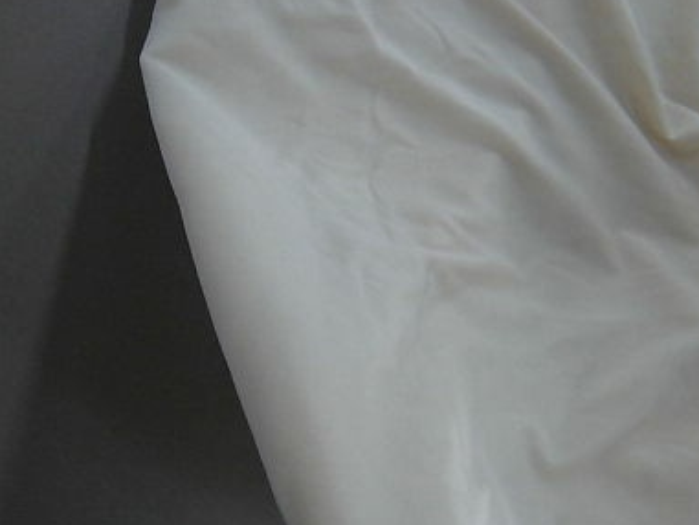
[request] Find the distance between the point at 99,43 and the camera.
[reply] 26.5 cm
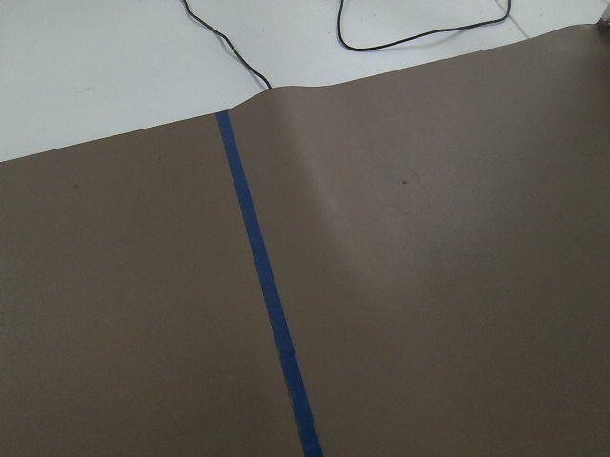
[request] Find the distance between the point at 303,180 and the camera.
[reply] 33.9 cm
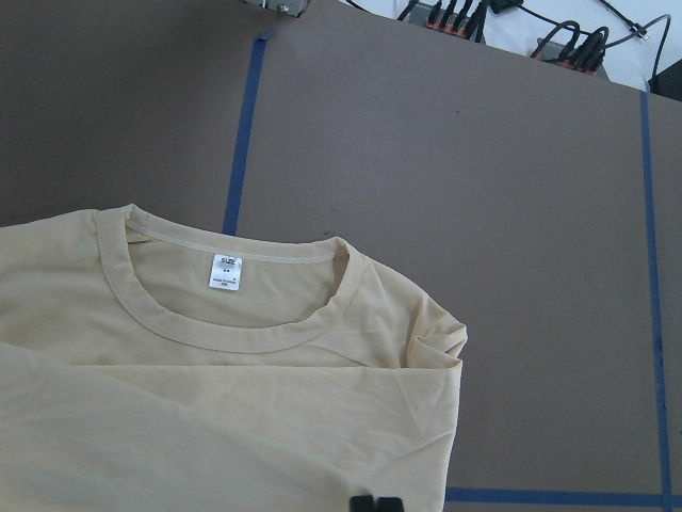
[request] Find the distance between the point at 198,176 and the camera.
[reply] 37.4 cm
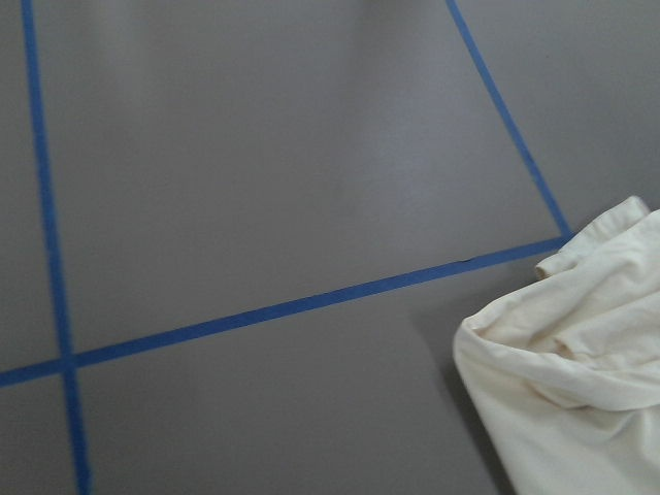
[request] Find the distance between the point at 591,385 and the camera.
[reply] 34.0 cm
